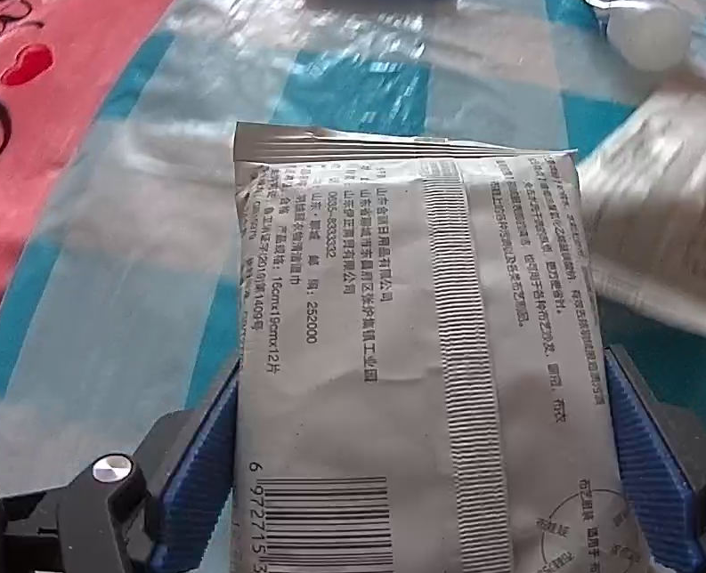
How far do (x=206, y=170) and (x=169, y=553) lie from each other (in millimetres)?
137

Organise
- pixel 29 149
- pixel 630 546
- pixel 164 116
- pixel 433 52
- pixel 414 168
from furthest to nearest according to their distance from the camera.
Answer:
1. pixel 29 149
2. pixel 433 52
3. pixel 164 116
4. pixel 414 168
5. pixel 630 546

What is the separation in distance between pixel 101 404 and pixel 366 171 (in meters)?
0.098

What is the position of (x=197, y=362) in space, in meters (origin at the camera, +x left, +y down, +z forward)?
(0.044, 0.022, 0.149)

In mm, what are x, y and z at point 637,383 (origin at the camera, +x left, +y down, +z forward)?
(-55, 21, 96)

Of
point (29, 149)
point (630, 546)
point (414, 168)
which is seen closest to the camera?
point (630, 546)

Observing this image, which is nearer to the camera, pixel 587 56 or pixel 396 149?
pixel 396 149

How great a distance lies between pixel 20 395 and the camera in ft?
0.457

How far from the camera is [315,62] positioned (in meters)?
0.210

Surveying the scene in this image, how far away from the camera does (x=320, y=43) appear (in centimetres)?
21.6

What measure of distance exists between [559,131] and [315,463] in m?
0.162

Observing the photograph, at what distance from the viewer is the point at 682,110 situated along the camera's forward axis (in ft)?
0.578

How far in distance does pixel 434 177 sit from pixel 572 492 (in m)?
0.077

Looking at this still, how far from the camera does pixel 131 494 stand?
0.076m

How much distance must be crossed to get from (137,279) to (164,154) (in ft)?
0.165

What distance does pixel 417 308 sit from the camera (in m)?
0.112

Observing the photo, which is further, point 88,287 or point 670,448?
point 88,287

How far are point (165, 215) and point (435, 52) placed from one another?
5.19 inches

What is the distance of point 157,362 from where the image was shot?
148 millimetres

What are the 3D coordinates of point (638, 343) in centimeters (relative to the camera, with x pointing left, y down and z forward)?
(-8.9, 2.0, 15.5)

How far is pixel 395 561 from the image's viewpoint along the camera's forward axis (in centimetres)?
8.8

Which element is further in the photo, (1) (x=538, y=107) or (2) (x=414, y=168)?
(1) (x=538, y=107)

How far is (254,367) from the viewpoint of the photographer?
4.34 inches
